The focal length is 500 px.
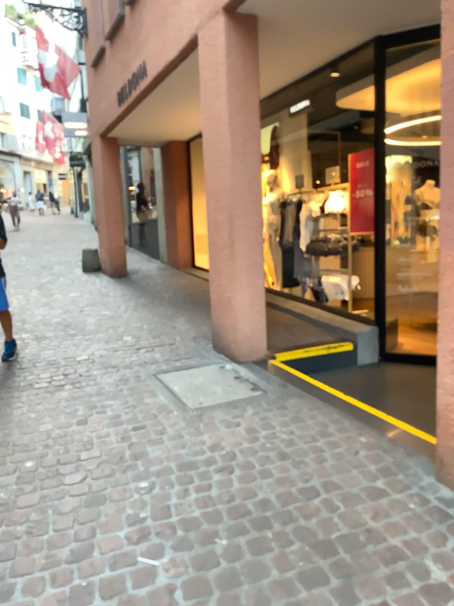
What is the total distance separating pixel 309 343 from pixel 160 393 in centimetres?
171

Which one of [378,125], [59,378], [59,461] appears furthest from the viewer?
[378,125]

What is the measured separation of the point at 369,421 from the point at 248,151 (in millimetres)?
2145

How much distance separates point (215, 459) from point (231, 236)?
186 cm

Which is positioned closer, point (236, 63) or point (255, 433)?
point (255, 433)

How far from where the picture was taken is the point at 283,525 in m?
1.94

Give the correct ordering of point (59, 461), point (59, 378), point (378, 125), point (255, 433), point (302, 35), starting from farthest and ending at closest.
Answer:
1. point (378, 125)
2. point (302, 35)
3. point (59, 378)
4. point (255, 433)
5. point (59, 461)

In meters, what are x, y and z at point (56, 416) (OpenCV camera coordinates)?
(-1.03, 0.73, 3.01)

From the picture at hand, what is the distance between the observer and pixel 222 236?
12.6 feet

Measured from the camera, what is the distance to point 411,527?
1897 mm

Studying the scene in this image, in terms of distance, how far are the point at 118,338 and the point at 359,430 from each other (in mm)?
2616

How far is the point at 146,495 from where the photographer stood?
217cm

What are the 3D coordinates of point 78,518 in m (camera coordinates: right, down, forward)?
(-0.60, 0.91, 2.02)

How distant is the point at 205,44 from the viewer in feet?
13.0

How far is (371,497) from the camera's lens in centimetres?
209

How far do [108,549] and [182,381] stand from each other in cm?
177

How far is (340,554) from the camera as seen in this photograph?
177cm

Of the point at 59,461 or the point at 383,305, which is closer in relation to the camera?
the point at 59,461

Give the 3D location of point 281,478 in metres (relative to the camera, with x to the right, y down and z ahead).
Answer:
(0.25, 0.83, 2.26)

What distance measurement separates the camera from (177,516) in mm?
2020

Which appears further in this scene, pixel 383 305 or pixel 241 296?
pixel 383 305

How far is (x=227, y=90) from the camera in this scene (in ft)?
12.2

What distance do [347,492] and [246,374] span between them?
1655 millimetres
